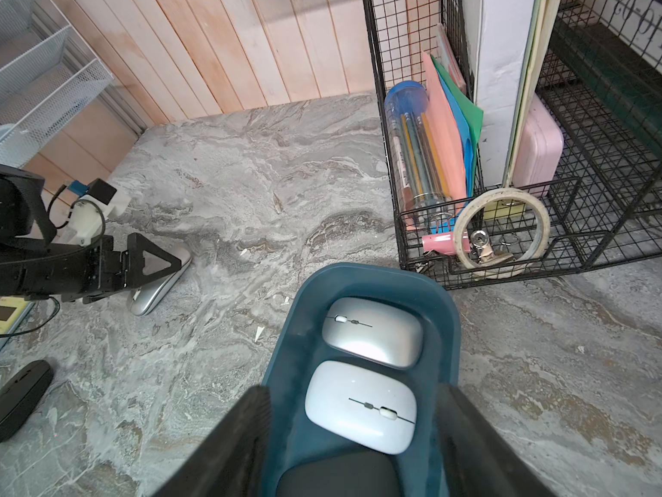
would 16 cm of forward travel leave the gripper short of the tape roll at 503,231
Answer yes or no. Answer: yes
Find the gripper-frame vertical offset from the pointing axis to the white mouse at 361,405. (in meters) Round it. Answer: 0.16 m down
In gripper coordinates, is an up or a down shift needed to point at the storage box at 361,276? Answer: down
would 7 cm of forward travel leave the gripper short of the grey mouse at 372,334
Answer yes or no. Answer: yes
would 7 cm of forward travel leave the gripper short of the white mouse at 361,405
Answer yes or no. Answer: yes
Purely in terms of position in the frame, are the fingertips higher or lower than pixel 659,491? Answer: higher
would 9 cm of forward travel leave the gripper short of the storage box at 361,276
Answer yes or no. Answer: yes
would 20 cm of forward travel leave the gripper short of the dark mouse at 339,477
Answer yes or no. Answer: no
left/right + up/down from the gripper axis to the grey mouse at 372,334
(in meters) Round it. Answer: 0.02 m right, 0.13 m down
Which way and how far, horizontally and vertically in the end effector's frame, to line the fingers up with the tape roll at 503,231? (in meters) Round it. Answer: 0.18 m right, 0.06 m down
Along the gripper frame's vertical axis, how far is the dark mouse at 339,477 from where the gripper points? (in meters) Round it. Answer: 0.20 m down
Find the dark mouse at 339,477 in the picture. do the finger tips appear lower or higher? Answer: higher
